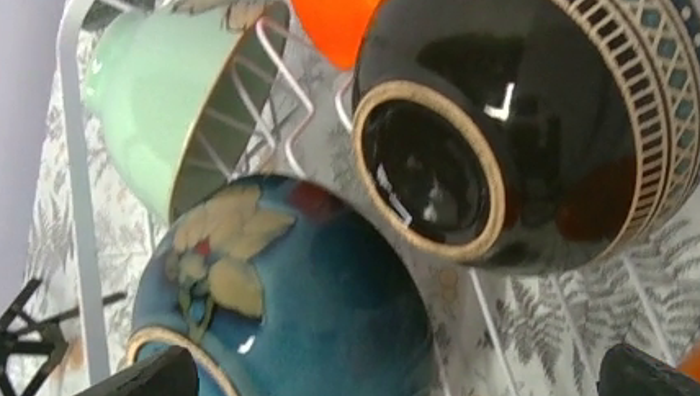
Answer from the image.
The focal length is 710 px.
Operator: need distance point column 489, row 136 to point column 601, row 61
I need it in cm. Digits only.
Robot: 3.2
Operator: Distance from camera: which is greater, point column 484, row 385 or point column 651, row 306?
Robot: point column 484, row 385
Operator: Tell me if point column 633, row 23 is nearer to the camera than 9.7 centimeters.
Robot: No
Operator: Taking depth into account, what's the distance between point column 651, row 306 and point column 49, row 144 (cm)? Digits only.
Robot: 64.1
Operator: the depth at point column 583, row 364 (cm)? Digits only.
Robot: 25.9
